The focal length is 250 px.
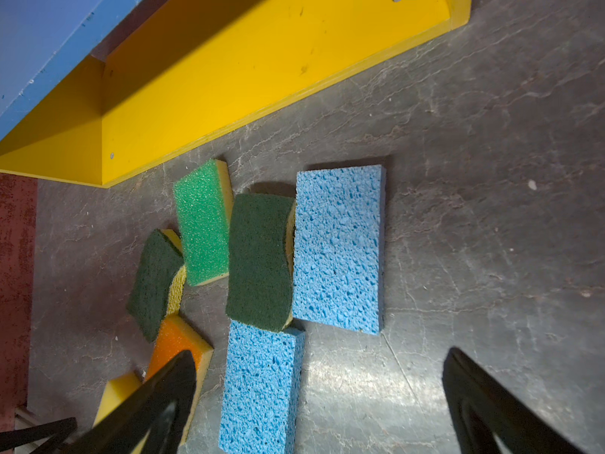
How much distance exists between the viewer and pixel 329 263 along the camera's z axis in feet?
0.68

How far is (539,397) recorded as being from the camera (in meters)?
0.15

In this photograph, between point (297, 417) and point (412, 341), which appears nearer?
point (412, 341)

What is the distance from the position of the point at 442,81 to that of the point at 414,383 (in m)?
0.21

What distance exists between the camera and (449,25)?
6.90 inches

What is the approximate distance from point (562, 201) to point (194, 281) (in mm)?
311

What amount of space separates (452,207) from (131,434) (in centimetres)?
19.5

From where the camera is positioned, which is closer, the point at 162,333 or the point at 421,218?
the point at 421,218

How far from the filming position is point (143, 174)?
376 mm

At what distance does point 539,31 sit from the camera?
0.503 feet

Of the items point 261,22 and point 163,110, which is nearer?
point 261,22

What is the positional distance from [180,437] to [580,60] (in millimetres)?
269

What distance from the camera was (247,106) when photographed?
26.4 cm

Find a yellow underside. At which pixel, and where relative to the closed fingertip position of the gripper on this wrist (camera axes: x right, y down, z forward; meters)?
(203, 224), offset (-0.109, -0.051, 0.182)

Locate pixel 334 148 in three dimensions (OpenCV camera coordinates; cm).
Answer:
(2.9, -6.5, 22.5)

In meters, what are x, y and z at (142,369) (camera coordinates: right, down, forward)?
(-0.212, 0.177, 0.356)

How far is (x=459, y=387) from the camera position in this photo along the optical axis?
0.08 metres

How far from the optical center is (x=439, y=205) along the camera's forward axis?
0.18 meters
